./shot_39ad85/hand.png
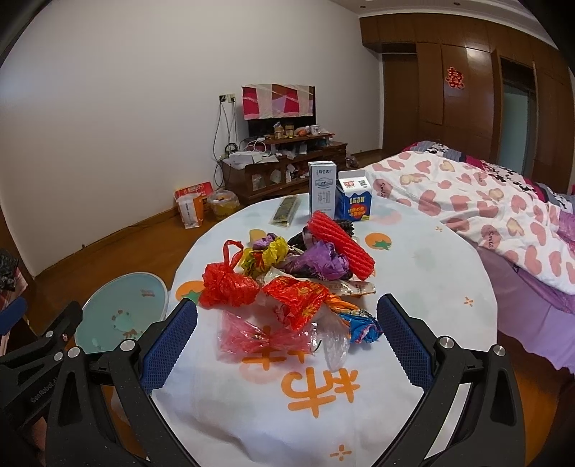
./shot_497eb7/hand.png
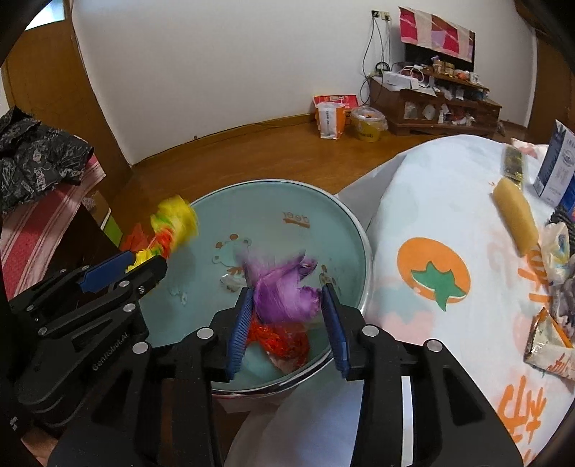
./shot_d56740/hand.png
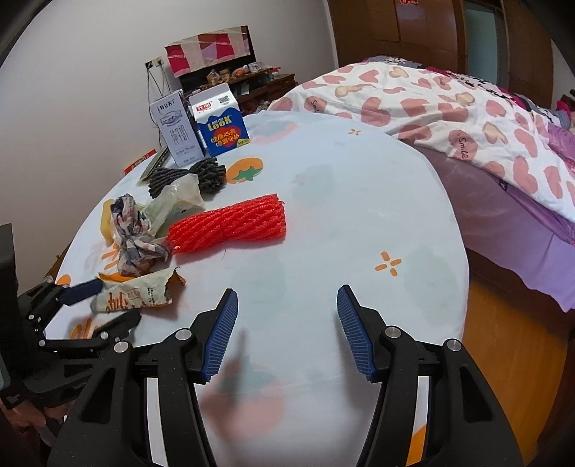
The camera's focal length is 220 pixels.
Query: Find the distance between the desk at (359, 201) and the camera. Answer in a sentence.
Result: The depth at the desk at (359, 201) is 20 centimetres.
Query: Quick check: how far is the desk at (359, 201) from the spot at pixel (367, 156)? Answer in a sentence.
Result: Between the desk at (359, 201) and the spot at pixel (367, 156), the distance is 8 centimetres.
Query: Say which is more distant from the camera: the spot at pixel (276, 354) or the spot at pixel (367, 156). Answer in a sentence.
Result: As for the spot at pixel (276, 354) and the spot at pixel (367, 156), the farther away is the spot at pixel (367, 156).
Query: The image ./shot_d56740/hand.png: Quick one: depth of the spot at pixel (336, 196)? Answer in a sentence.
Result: From the lens, the spot at pixel (336, 196) is about 21 centimetres away.
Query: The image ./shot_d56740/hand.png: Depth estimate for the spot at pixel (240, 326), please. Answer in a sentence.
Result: The depth of the spot at pixel (240, 326) is 14 centimetres.
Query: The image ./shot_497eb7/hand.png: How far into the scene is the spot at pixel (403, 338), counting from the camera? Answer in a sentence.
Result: The camera sees the spot at pixel (403, 338) at a depth of 11 centimetres.
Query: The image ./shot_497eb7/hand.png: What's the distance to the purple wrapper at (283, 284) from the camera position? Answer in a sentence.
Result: The depth at the purple wrapper at (283, 284) is 11 centimetres.
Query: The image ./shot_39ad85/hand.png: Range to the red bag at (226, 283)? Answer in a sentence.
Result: The camera is separated from the red bag at (226, 283) by 28 centimetres.
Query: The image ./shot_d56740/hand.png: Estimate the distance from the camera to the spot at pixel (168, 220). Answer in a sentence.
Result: Seen from the camera, the spot at pixel (168, 220) lies at a depth of 22 centimetres.
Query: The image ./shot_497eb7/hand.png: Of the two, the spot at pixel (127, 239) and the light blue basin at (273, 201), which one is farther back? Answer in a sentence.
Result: Given the spot at pixel (127, 239) and the light blue basin at (273, 201), the farther one from the lens is the spot at pixel (127, 239).
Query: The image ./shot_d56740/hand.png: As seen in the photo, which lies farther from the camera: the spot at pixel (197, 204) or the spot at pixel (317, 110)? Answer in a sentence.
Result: Of the spot at pixel (197, 204) and the spot at pixel (317, 110), the one sitting further away is the spot at pixel (317, 110).
